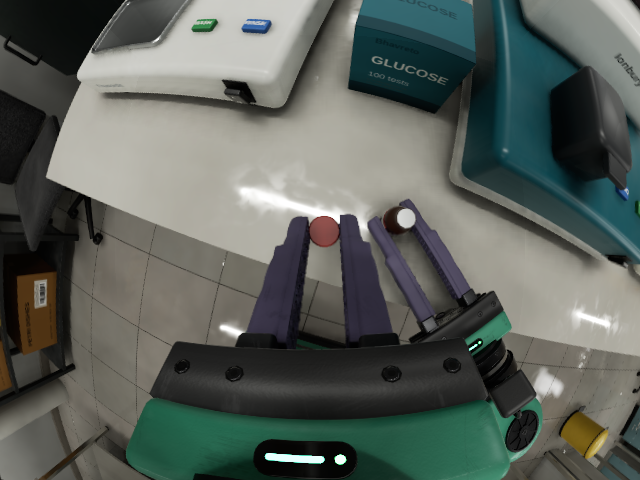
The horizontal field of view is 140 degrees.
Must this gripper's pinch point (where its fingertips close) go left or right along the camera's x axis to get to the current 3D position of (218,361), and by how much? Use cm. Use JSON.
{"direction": "left", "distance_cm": 2.9}

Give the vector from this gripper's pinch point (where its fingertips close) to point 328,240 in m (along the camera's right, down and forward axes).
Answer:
(0.002, 0.009, -0.008)

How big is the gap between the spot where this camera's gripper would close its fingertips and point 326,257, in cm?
8.6

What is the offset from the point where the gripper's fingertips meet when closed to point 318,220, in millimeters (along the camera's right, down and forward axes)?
(-4, -4, -8)

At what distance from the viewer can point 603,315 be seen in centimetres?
23.5

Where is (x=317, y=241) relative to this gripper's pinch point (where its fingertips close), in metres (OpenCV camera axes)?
(-0.004, 0.009, -0.007)

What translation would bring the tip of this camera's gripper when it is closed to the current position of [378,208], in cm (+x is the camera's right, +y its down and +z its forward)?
(5.4, -2.2, 8.1)

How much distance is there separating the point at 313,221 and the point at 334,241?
0.018m

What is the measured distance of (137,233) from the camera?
3.498 ft

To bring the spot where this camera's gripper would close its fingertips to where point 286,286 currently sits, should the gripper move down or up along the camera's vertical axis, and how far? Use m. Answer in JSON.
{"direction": "down", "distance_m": 0.027}

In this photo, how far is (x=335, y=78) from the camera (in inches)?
9.85

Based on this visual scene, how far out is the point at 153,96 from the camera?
258mm

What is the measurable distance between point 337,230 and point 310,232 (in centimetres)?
1.7

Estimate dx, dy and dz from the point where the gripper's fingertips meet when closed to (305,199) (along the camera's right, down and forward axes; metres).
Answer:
(-0.017, -0.031, 0.083)

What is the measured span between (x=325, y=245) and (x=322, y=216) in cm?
1.8

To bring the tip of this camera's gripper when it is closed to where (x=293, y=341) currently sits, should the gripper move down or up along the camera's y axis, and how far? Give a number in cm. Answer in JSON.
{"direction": "down", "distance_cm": 4.4}

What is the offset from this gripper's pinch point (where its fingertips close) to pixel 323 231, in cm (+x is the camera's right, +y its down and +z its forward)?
(-0.1, 0.3, -0.8)

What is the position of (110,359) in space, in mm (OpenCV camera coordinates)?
(-1233, 704, 1077)

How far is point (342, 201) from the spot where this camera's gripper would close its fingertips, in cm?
8.9

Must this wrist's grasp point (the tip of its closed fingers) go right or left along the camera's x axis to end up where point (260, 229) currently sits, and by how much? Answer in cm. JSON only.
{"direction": "left", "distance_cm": 6.1}
